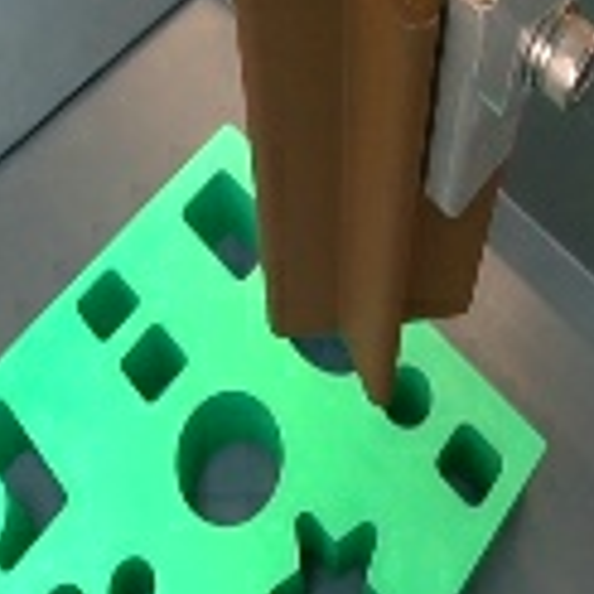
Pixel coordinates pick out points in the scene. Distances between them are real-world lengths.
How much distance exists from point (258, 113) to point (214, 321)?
10.39 inches

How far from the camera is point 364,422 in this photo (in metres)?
0.374

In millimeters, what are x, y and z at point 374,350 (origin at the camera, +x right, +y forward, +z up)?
(17, 168, -9)

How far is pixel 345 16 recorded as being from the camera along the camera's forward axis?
0.415 ft

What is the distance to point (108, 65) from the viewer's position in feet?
1.777

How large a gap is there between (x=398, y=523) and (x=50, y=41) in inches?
13.60

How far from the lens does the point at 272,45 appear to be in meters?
0.130

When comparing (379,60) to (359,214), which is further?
(359,214)

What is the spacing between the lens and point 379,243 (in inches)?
5.70

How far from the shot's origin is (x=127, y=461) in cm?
37.1

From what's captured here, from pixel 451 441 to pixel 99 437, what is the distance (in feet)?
0.569

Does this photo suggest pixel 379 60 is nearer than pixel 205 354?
Yes

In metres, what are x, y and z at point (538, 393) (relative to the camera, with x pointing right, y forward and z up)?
(0.138, 0.432, -0.041)

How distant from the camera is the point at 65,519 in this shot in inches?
14.20

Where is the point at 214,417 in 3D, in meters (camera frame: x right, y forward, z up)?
(-0.042, 0.396, -0.046)

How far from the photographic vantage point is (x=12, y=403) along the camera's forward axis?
1.260 ft

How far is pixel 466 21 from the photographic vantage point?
0.106 m

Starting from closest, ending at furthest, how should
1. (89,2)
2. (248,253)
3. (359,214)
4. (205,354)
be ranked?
(359,214) < (205,354) < (248,253) < (89,2)

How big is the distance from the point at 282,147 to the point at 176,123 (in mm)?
388

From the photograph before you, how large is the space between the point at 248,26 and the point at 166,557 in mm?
261

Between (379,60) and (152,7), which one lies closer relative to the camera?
(379,60)

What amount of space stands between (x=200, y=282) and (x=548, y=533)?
8.23 inches

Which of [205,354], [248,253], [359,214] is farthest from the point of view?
[248,253]
